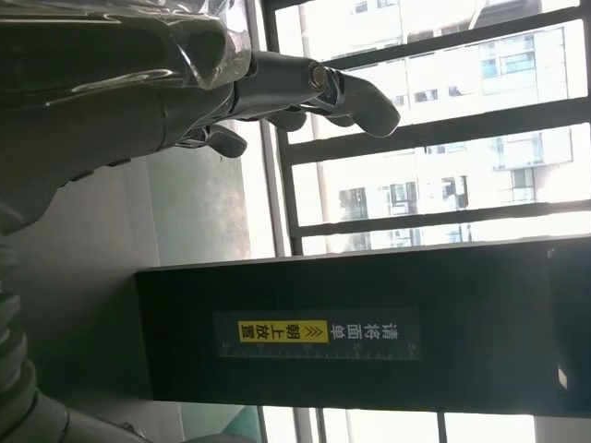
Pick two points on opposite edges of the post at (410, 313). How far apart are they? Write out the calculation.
True size ≈ 13.0 cm
Endpoints: (410, 250), (410, 409)
Apparent size = 409 - 250 = 159 px
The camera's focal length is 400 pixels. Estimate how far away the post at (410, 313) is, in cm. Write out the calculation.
Depth = focal length × true size / apparent size = 400 × 13.0 / 159 = 32.7 cm
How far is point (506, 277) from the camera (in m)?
0.291
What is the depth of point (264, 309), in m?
0.358
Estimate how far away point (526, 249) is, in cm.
28.5
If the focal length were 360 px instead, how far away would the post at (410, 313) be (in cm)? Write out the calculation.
Depth = focal length × true size / apparent size = 360 × 13.0 / 159 = 29.4 cm
